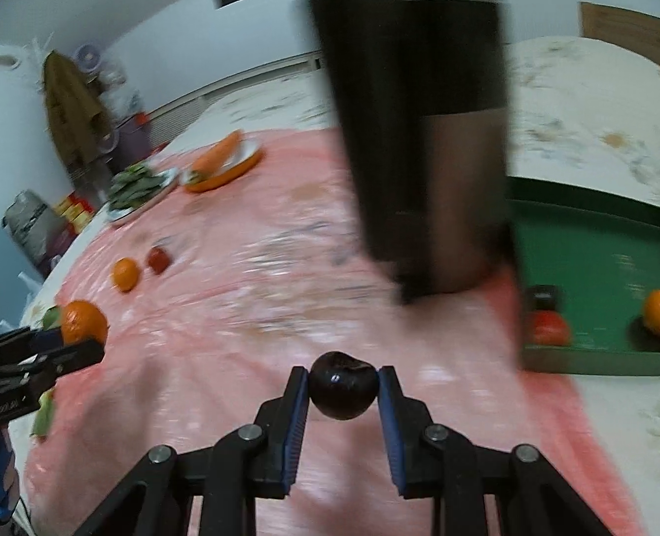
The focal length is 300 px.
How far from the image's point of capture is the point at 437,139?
15.7cm

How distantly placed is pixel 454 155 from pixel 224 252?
0.26 m

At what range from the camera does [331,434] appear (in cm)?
16.2

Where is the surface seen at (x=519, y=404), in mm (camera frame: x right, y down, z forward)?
(120, 84, 149)

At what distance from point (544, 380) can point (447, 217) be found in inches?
5.25

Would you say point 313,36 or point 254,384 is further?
point 254,384

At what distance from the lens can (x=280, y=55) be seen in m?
1.57

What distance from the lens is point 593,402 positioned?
0.432 feet

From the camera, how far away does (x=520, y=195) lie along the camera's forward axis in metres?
0.29

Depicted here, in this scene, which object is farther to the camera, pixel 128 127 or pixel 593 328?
pixel 128 127

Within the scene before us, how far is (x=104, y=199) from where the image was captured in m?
1.60

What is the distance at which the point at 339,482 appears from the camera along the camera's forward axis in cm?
13.7

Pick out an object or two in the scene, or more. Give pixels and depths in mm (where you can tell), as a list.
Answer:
- tall dark can [430,153]: 163 mm
- green tray [612,271]
- dark plum [344,392]: 103 mm

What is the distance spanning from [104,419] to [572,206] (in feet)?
1.78

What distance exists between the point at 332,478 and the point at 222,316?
0.561ft

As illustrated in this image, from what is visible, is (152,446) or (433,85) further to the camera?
(152,446)

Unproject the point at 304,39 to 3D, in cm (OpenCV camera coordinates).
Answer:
(-17.5, -142.8, 148.5)

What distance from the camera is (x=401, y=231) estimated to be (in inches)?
6.14
